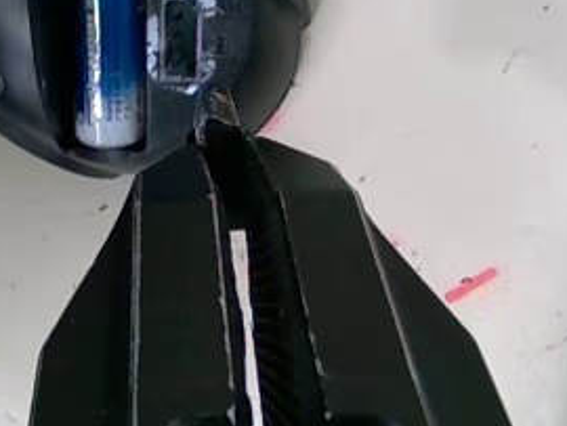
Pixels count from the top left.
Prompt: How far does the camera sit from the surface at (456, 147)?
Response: 17.0 centimetres

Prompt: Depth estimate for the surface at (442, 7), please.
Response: 15.8 centimetres

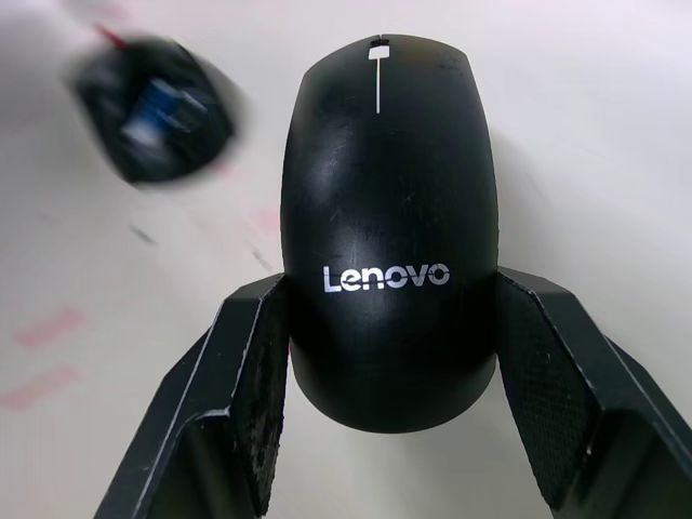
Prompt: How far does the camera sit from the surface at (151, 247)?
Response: 17.9 centimetres

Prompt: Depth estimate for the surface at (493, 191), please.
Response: 10.2 centimetres

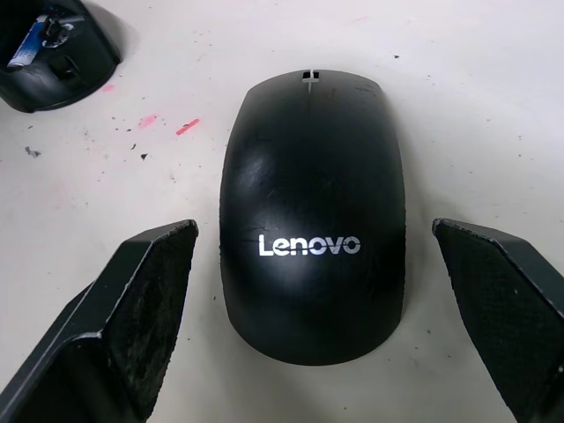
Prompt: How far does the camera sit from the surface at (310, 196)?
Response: 9.5 centimetres

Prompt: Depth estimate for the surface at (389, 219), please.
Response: 9.6 centimetres

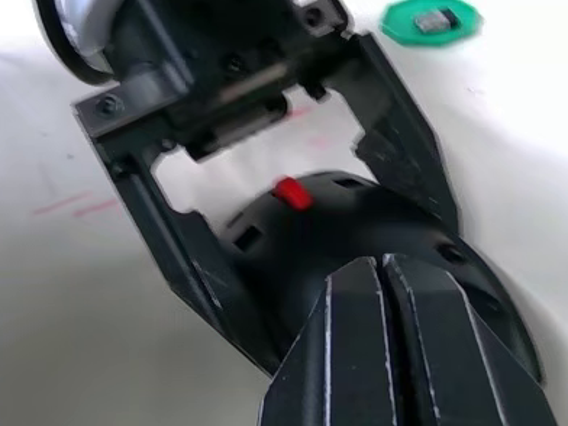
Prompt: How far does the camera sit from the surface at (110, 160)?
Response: 14.7 centimetres

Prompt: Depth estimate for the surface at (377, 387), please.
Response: 6.1 centimetres

